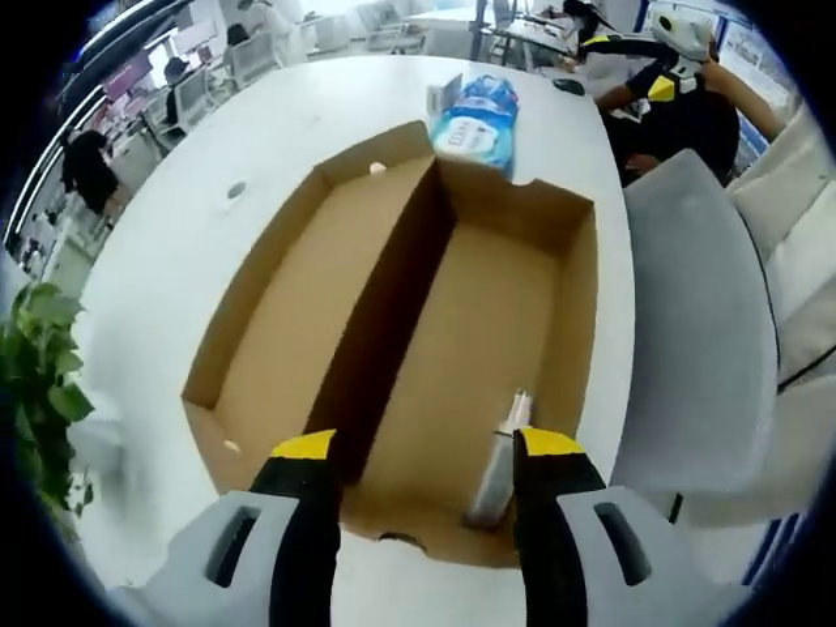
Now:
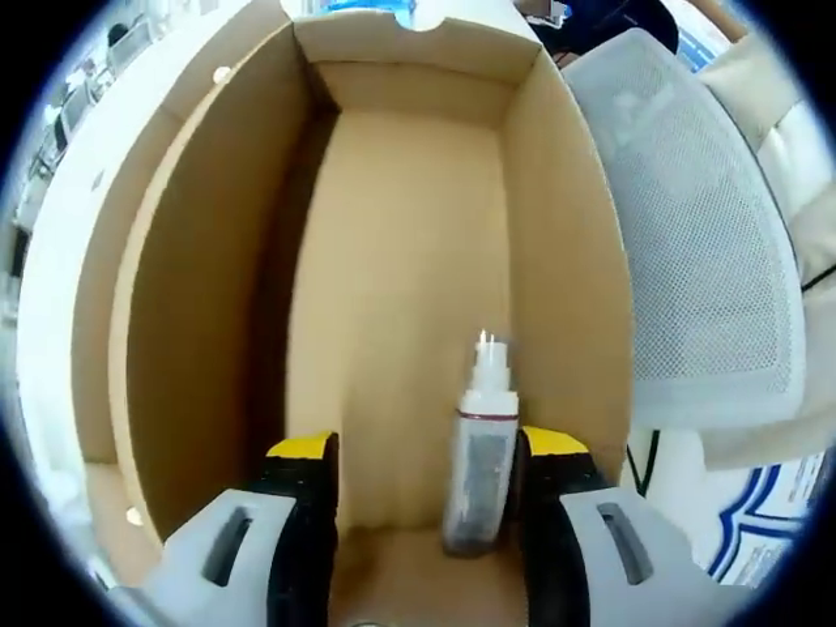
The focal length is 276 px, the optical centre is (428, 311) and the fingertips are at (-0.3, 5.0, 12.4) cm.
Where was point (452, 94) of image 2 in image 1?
[532, 228]
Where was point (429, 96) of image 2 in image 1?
[517, 225]
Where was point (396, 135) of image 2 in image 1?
[492, 249]
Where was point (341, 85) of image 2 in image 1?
[461, 203]
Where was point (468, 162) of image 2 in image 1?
[533, 279]
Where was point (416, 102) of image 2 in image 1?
[508, 227]
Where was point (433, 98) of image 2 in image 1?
[519, 227]
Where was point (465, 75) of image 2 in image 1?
[542, 216]
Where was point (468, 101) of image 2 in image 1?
[542, 234]
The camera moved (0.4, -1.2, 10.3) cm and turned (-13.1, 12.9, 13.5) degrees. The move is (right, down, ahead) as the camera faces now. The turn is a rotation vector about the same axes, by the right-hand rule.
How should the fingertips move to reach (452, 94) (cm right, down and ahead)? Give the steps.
Match in image 1: (532, 228)
Lens distortion: too large to triangulate
Depth by eye ≈ 15.0 cm
Right of the camera ≈ 1.7 cm
Down from the camera ≈ -15.2 cm
From the fingertips = (right, down, depth) - fingertips = (1.7, -15.2, 15.0) - (-0.3, 5.0, 12.4) = (2.0, -20.2, 2.6) cm
Would the fingertips close on that exact spot? no
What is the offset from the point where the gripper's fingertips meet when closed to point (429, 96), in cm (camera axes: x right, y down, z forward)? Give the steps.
Match in image 1: (517, 225)
Lens distortion: too large to triangulate
Depth by eye ≈ 15.2 cm
Right of the camera ≈ 0.1 cm
Down from the camera ≈ -15.2 cm
From the fingertips = (right, down, depth) - fingertips = (0.1, -15.2, 15.2) - (-0.3, 5.0, 12.4) = (0.4, -20.2, 2.8) cm
Would the fingertips close on that exact spot? no
